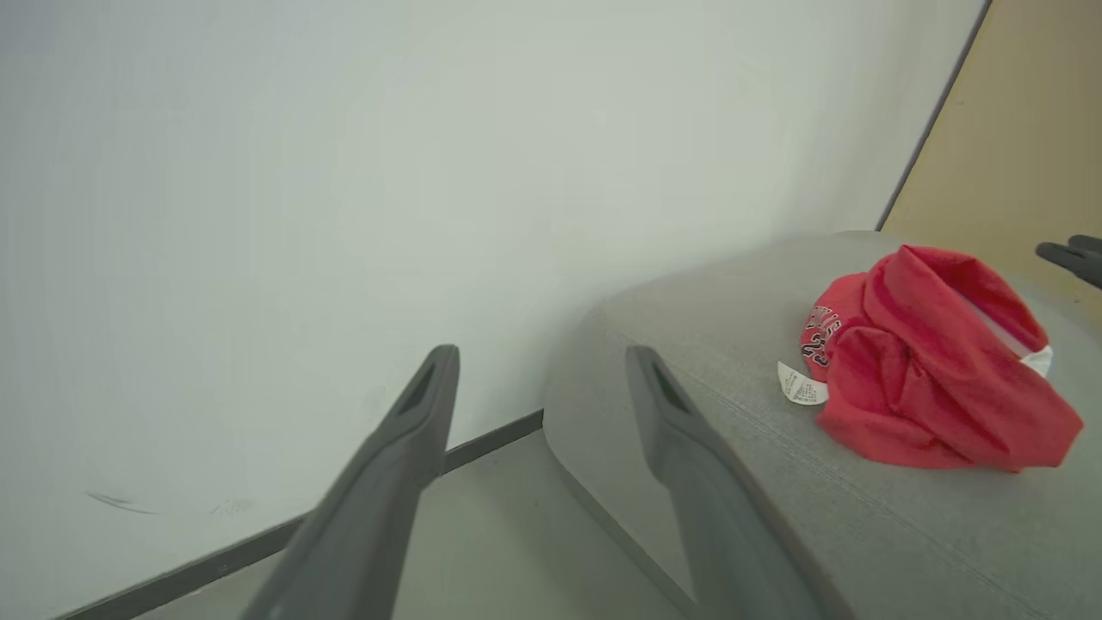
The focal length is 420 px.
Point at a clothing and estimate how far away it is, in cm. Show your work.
Position in the image: (930, 387)
Edge pixels: (937, 467), (948, 251)
Span in the image = √((948 − 937)² + (467 − 251)²) = 216 px
Physical span ≈ 17.0 cm
Distance from the camera = focal length × physical span / span in the image = 420 × 17.0 / 216 = 33.1 cm
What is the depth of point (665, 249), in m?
0.734
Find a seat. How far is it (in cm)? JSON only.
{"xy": [860, 534], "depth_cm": 30.7}
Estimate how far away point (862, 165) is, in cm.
111.4
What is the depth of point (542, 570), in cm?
55.0
